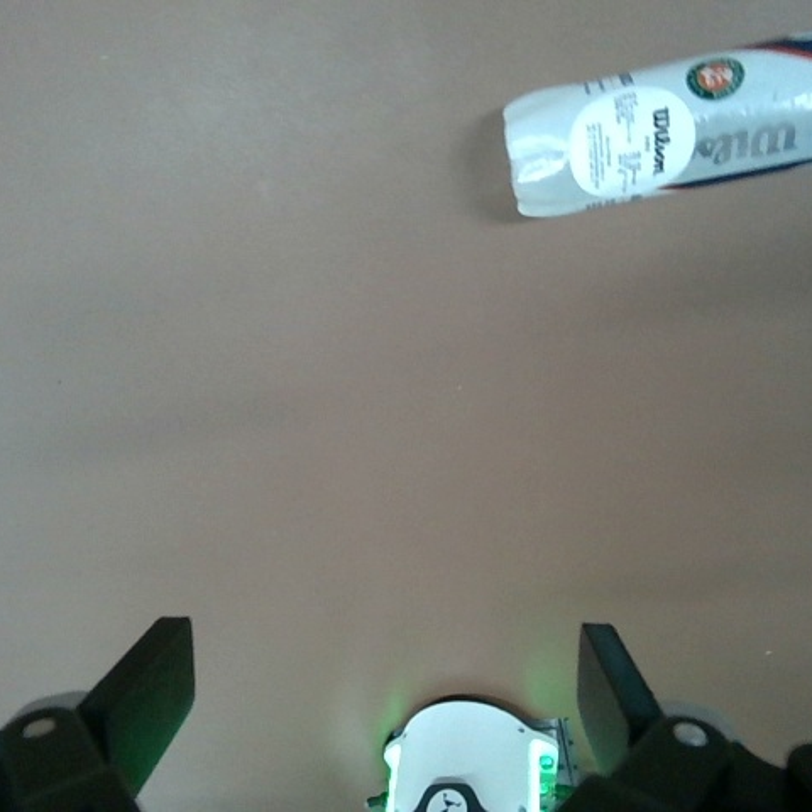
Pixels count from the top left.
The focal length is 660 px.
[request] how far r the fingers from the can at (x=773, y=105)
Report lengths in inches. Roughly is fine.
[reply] 14 in
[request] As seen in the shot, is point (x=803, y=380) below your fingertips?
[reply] no
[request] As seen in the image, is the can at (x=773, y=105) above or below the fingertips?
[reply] above
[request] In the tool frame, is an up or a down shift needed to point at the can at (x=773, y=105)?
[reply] up
